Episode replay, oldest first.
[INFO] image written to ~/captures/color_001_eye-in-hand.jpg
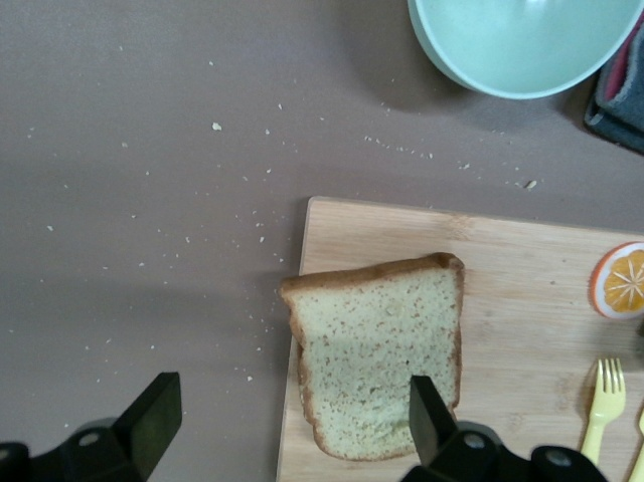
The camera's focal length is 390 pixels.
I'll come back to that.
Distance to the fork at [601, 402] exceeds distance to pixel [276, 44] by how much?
6.1 centimeters behind.
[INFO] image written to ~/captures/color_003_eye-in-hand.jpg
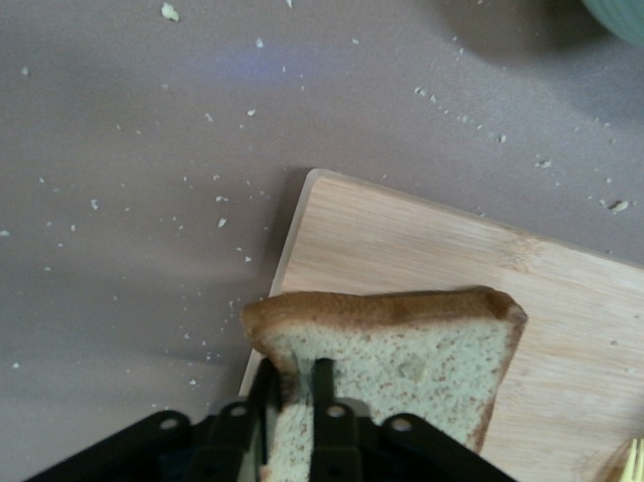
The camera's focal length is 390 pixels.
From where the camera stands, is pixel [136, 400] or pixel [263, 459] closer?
pixel [263, 459]
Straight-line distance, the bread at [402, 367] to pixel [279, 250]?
It comes to 6.9 centimeters.
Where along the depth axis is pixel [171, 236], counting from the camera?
I'd say 15.6 centimeters.
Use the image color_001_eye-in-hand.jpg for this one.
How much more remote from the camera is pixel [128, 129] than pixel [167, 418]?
Approximately 9.5 centimeters.
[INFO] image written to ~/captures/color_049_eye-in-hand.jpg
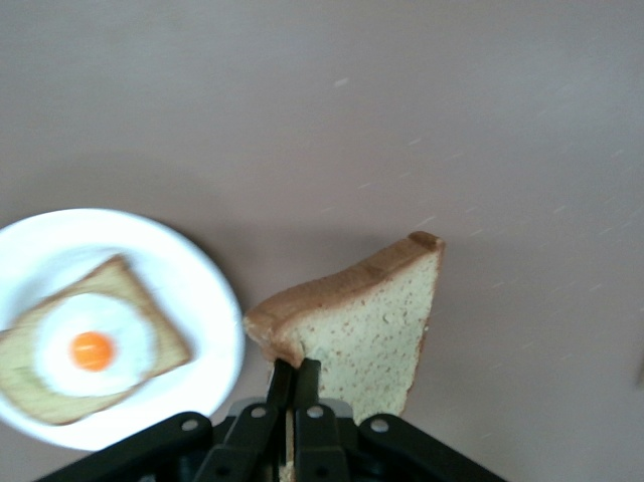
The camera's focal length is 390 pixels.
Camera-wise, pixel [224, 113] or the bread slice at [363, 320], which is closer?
Going with the bread slice at [363, 320].
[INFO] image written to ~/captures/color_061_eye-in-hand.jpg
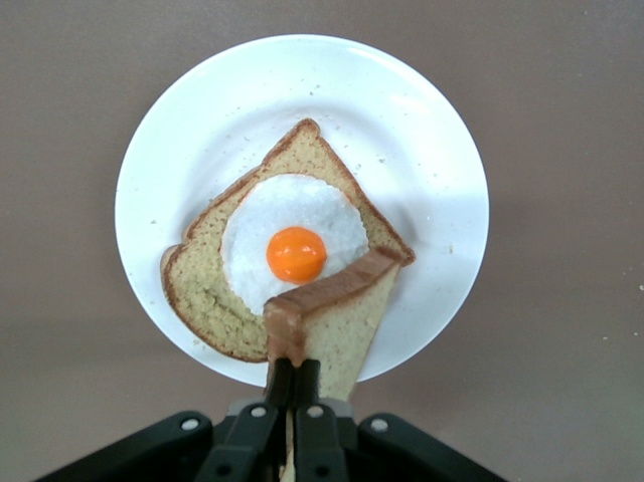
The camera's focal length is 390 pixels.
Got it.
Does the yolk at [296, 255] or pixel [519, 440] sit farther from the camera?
The farther one is pixel [519, 440].
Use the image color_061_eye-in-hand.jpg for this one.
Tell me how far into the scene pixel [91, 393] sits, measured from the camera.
It's about 30.2 centimeters away.
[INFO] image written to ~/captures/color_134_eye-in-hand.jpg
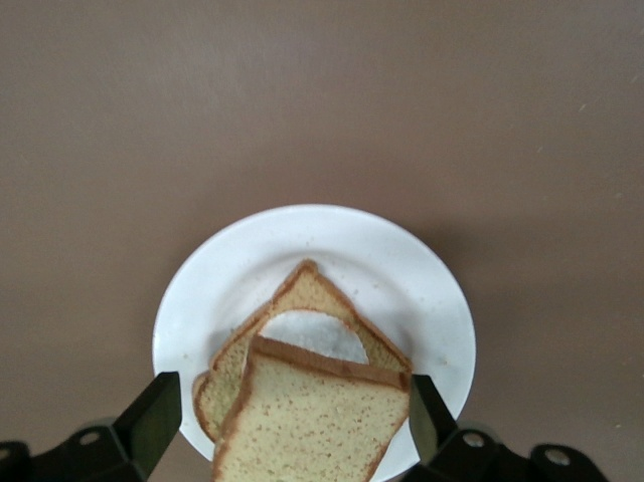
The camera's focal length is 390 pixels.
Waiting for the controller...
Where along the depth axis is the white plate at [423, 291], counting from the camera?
26.9 centimeters, roughly.
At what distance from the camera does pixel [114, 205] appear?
The depth is 28.0 centimeters.
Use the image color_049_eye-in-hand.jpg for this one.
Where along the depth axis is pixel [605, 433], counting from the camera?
Somewhere near 46.1 centimeters.
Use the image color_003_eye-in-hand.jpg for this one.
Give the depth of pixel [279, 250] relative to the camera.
Depth: 16.6 centimeters.
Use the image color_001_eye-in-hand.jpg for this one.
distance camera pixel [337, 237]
I'd estimate 24.9 centimeters.
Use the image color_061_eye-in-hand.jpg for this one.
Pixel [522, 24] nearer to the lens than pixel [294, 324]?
No
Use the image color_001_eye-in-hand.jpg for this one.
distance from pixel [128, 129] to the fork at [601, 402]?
Straight line: 37.9 centimeters.
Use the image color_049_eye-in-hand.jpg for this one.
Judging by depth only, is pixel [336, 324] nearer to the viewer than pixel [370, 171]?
Yes
